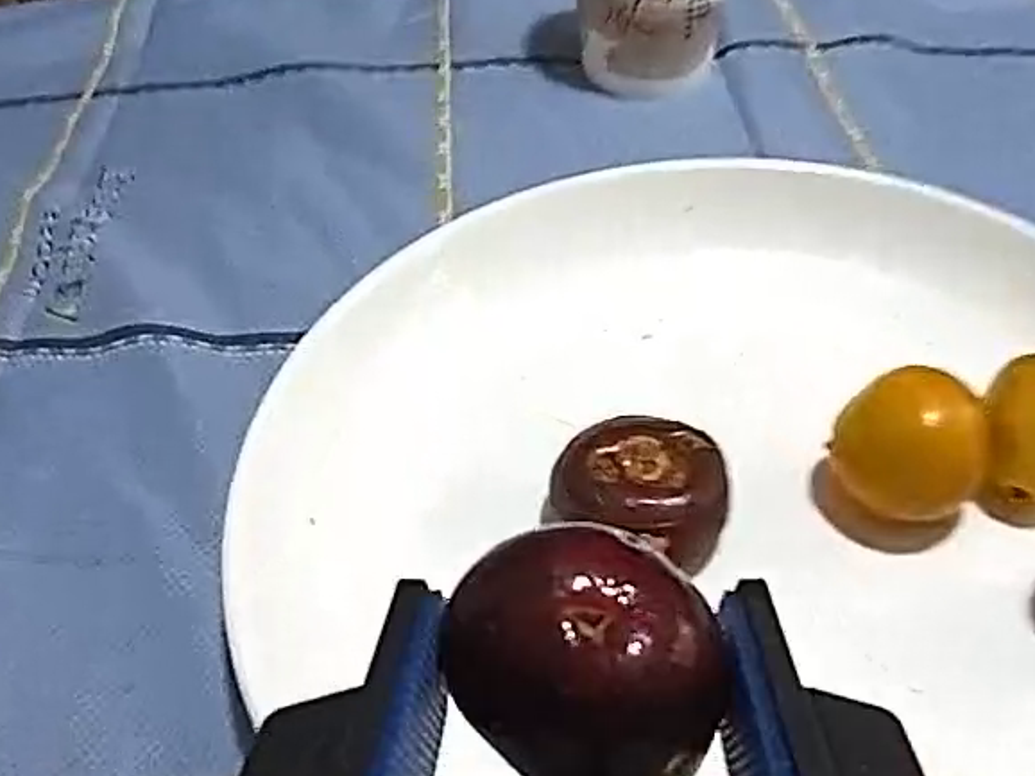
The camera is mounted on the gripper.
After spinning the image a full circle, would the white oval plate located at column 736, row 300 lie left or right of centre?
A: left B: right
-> B: right
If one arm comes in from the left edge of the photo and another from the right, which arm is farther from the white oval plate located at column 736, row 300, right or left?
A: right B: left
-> B: left
